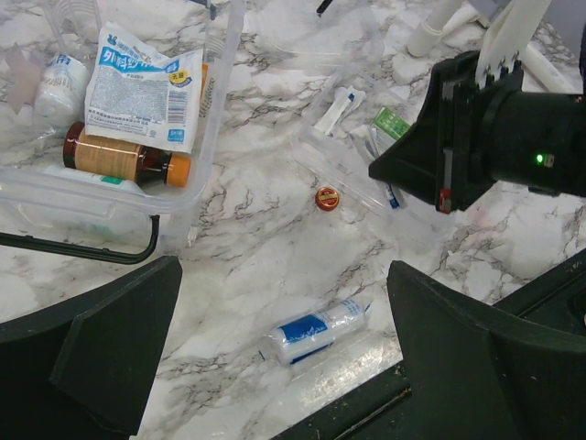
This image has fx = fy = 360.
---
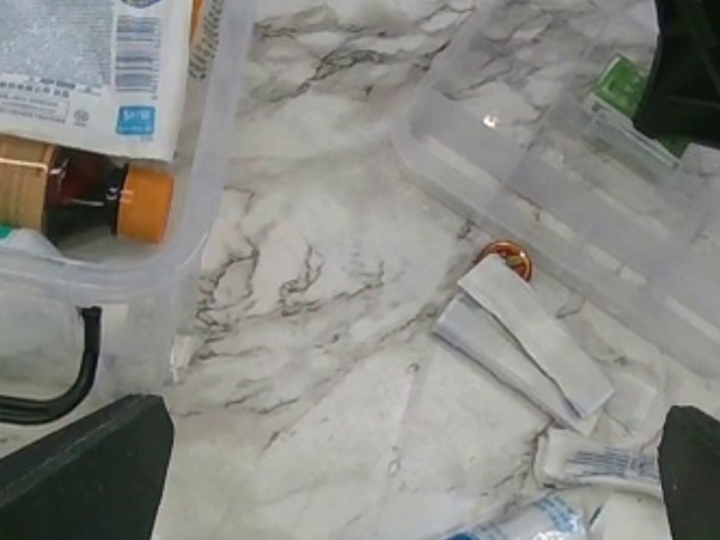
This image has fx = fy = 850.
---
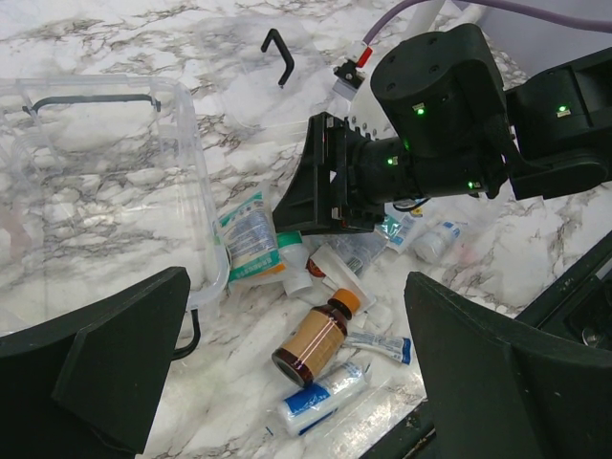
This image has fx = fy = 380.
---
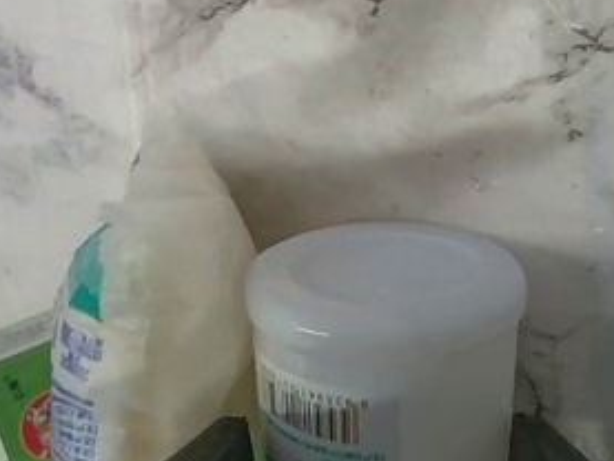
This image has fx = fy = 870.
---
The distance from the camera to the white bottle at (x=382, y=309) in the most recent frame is 130 millimetres.
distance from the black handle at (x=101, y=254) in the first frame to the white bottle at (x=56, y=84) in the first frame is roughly 153 millimetres
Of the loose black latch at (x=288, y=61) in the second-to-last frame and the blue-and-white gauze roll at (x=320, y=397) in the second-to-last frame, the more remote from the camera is the loose black latch.
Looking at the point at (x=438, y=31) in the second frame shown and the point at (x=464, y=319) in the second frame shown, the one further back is the point at (x=438, y=31) in the second frame shown.
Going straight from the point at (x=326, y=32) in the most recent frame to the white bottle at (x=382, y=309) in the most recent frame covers 63 millimetres.
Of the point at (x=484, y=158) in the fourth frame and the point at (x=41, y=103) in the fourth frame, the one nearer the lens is the point at (x=484, y=158) in the fourth frame.
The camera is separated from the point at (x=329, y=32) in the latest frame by 168 millimetres.
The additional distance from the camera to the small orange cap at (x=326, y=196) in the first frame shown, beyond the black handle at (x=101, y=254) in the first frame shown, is 144 millimetres.
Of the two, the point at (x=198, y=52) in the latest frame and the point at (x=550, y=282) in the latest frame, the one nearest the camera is the point at (x=550, y=282) in the latest frame.
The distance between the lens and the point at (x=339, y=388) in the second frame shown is 355 millimetres.
